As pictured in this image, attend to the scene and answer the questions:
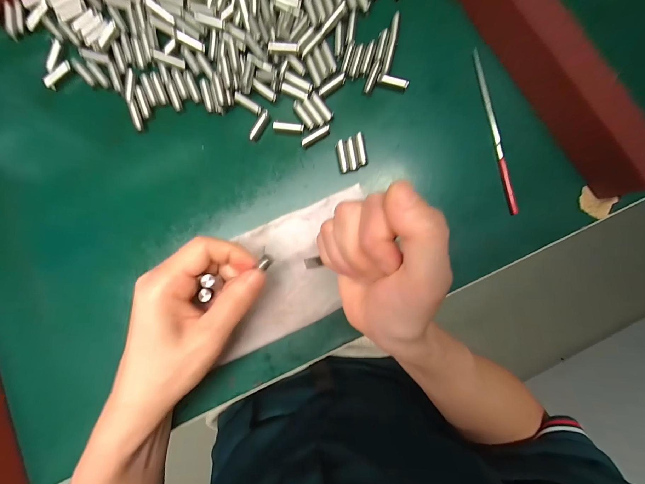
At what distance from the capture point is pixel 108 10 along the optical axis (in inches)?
8.79

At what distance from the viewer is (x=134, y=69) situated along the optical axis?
0.737 feet

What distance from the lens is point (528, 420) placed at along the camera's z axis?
221mm

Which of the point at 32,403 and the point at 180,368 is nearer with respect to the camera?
the point at 180,368

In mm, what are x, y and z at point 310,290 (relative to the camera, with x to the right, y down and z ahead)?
(-10, 38, 218)

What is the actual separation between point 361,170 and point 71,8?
10.60 inches

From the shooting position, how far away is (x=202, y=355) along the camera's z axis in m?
0.156

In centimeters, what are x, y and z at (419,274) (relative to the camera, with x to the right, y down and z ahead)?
(4.3, 1.4, 12.3)

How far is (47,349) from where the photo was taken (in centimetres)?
25.2

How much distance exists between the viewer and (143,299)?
0.151m

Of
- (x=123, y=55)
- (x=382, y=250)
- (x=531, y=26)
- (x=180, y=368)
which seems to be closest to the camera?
(x=382, y=250)

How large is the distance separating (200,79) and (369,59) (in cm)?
13.7

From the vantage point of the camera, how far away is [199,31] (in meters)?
0.223

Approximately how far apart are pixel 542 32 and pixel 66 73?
0.369 metres

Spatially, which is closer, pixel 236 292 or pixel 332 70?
pixel 236 292

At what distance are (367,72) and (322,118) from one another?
53 mm

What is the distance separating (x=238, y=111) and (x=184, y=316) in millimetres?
165

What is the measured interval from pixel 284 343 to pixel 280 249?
0.075 m

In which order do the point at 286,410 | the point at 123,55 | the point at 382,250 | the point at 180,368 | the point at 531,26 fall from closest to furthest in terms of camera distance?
the point at 382,250, the point at 180,368, the point at 531,26, the point at 123,55, the point at 286,410

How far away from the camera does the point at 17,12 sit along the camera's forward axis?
8.82 inches

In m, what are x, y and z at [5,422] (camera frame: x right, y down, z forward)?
(-0.247, 0.141, 0.214)

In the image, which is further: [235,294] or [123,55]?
[123,55]

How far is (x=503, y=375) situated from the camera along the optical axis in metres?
0.232
